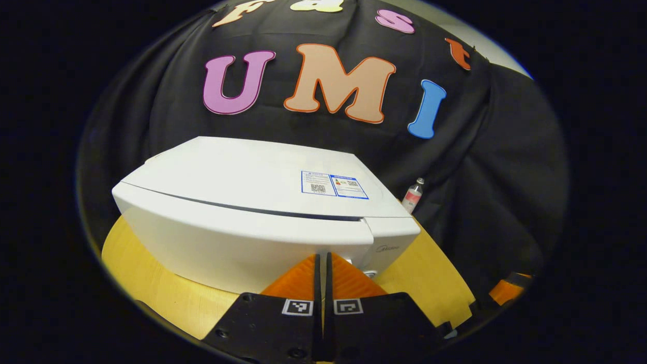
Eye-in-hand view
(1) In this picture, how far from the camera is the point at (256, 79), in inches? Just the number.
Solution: 17.2
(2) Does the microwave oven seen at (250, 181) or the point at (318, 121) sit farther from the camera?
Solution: point at (318, 121)
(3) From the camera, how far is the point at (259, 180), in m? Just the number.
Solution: 0.179
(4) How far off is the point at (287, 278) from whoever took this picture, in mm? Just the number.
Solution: 91
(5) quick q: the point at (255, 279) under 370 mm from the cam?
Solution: Yes.
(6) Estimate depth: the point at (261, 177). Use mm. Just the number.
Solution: 188
